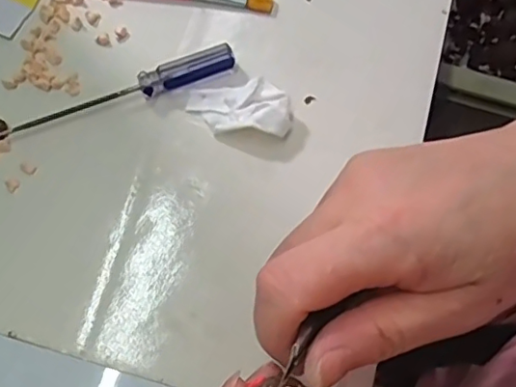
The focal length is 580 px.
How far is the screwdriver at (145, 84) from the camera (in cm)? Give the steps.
Opposite edges: (0, 137), (234, 54)
Physical size across the view ≈ 13.5 cm
Apparent size = √((234 - 0)² + (137 - 54)²) = 248 px
Distance from the camera = focal length × physical size / apparent size = 580 × 13.5 / 248 = 31.6 cm
